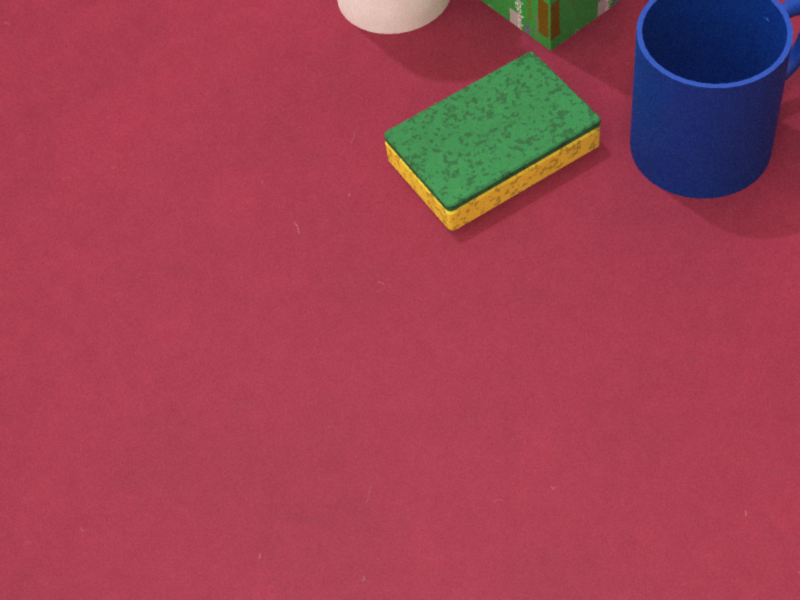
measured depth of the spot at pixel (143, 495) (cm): 73.1
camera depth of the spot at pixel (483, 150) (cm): 80.6
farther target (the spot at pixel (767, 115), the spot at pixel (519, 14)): spot at pixel (519, 14)
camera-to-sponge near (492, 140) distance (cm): 81.0
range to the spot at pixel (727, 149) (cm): 76.7
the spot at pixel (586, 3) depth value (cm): 87.1
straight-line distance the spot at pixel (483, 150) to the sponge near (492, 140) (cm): 0.9
